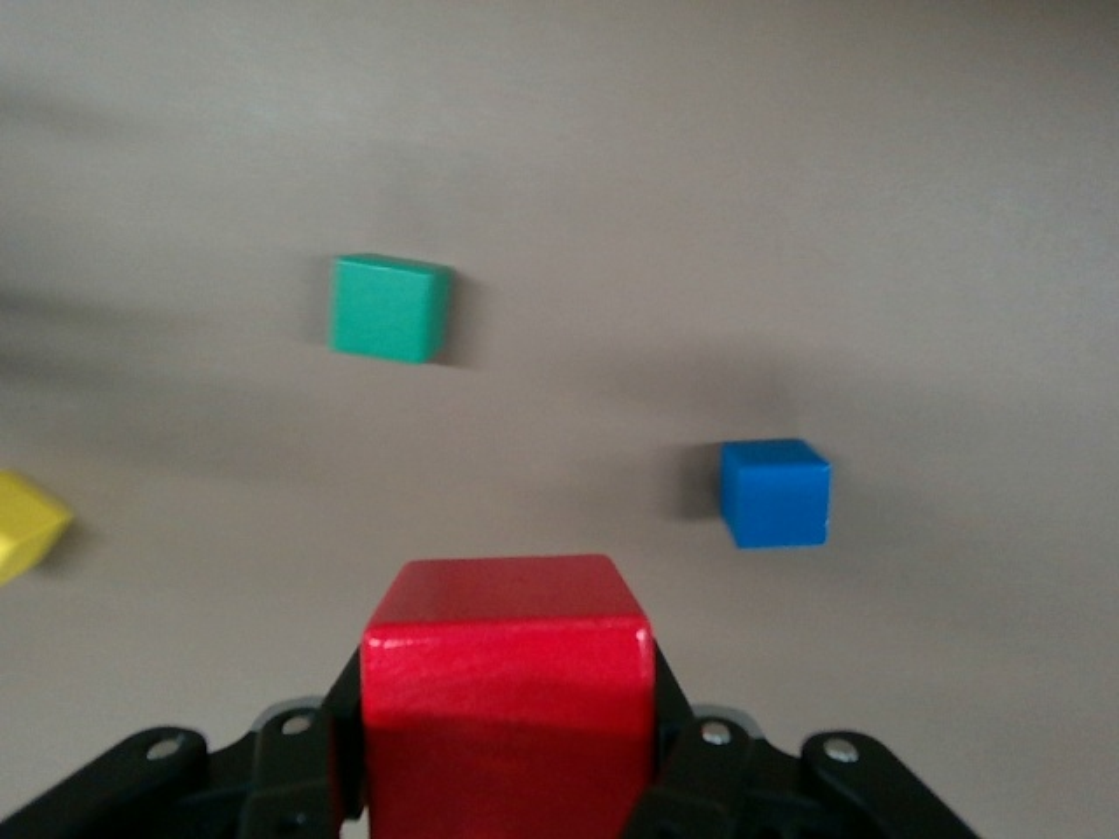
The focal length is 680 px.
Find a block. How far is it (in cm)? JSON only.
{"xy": [507, 668], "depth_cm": 11.9}
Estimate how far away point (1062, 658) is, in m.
0.446
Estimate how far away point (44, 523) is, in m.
0.415
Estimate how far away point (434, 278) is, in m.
0.345
